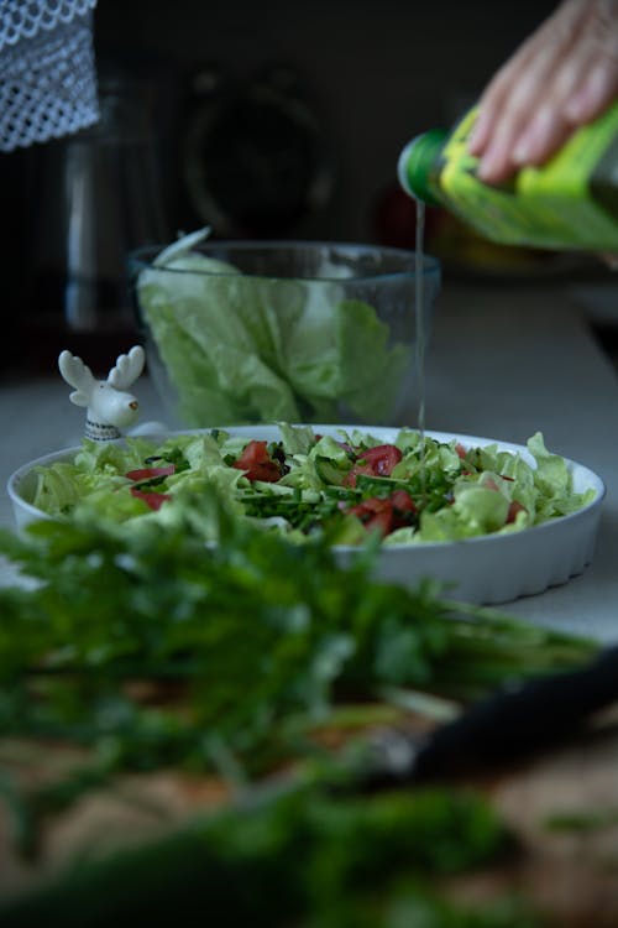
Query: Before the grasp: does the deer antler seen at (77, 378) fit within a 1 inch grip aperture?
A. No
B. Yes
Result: B.
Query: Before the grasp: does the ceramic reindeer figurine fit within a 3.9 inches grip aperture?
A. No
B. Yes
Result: B.
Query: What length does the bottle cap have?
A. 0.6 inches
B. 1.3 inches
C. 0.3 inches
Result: B.
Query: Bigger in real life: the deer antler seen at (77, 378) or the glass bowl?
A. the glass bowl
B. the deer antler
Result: A.
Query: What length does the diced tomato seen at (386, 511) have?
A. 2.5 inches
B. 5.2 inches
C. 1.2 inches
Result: C.
